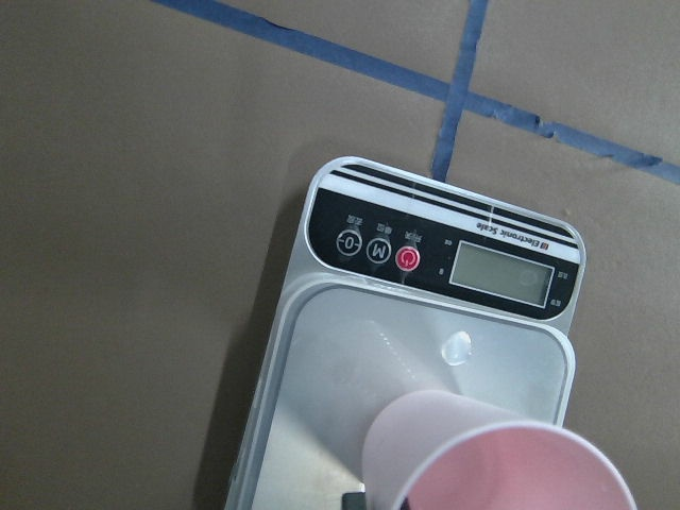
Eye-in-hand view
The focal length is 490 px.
Give the depth of the spot at 295,249 relative to the camera. [millimeters] Leave out the unit.

221

Say the depth of the spot at 258,90. [millimeters] Leave out the unit.

231

In this image, is the spot at 198,103 over 290 millimeters away from the camera?

No.

distance the spot at 396,353 and the spot at 295,249
[millimeters] Leave out the unit.

67

please estimate depth for the spot at 426,361
[millimeters] Leave out the unit.

230

What's the distance between the spot at 26,129 and the spot at 258,90? [millimeters] Leave out the unit.

101

Need depth of the spot at 396,353 from the camera. [millimeters] Leave out the unit.

228

I'm wondering how far the spot at 277,491 is from the spot at 426,361. [millimeters] Leave out the unit.

90

